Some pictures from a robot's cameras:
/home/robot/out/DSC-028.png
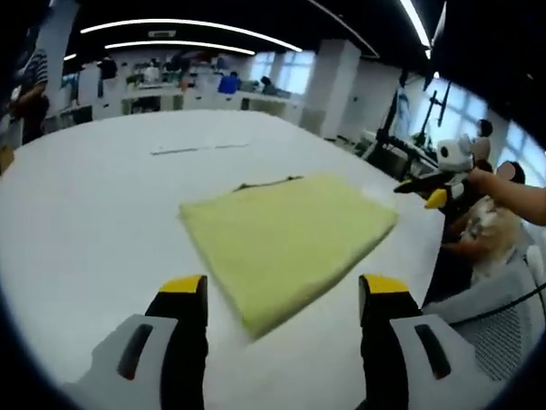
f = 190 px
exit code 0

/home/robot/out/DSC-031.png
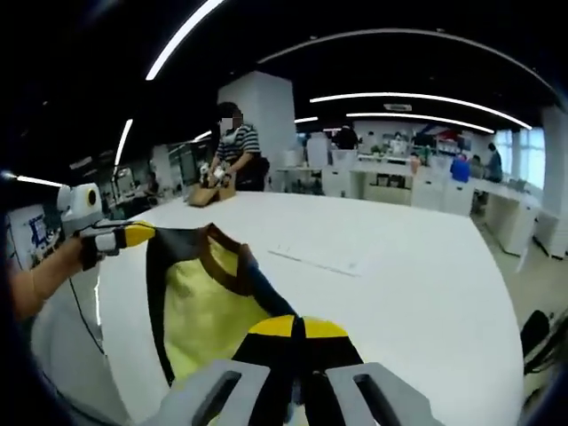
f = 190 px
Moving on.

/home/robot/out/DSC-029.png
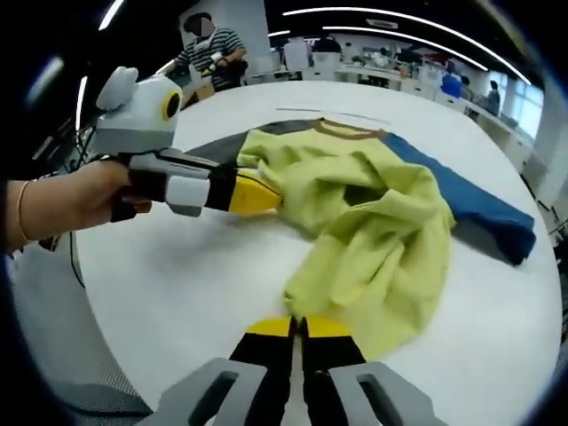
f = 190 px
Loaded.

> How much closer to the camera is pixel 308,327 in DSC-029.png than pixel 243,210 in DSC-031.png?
88.8 centimetres
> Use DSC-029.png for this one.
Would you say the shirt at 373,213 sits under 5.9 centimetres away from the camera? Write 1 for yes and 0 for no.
0
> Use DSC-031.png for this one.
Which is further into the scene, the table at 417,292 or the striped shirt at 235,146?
the striped shirt
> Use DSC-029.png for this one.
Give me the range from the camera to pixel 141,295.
13.3 centimetres
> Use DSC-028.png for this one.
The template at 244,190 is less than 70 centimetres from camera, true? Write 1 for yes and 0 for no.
1
